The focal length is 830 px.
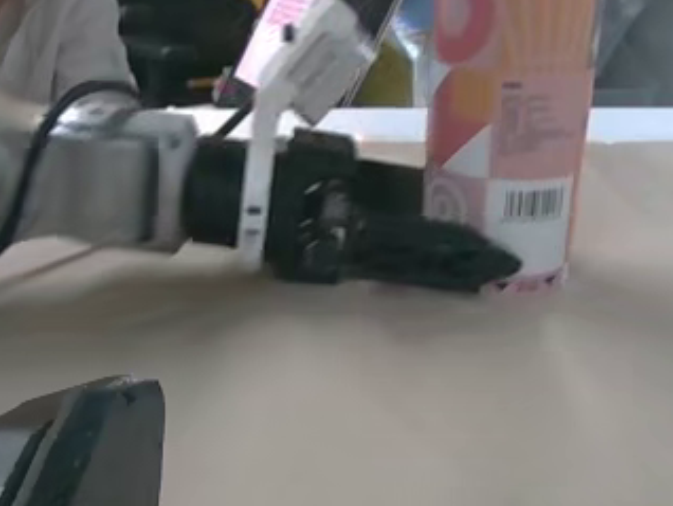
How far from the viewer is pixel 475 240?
36.3 cm

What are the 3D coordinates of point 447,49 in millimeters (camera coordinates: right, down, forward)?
(46, -84, 350)

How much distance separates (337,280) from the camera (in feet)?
1.226

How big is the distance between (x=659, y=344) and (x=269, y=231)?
171mm

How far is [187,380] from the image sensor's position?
0.306 metres

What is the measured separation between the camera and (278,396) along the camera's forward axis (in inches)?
11.64

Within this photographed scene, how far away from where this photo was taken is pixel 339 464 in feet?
0.848

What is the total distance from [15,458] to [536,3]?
0.998 ft

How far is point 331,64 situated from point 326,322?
12.2 centimetres

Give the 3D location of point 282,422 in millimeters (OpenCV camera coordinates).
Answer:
(-18, 58, 281)

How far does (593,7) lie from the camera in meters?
0.339

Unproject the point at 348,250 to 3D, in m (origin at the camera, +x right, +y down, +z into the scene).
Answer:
(0.005, 0.000, 0.366)

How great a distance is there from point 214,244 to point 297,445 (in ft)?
0.482

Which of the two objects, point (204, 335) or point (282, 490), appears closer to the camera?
point (282, 490)

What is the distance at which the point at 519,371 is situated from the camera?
0.307 meters

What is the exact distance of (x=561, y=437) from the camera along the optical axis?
0.268m

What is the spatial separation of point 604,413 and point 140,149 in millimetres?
224

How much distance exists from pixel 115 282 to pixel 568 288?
0.205 m

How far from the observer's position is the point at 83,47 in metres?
1.020
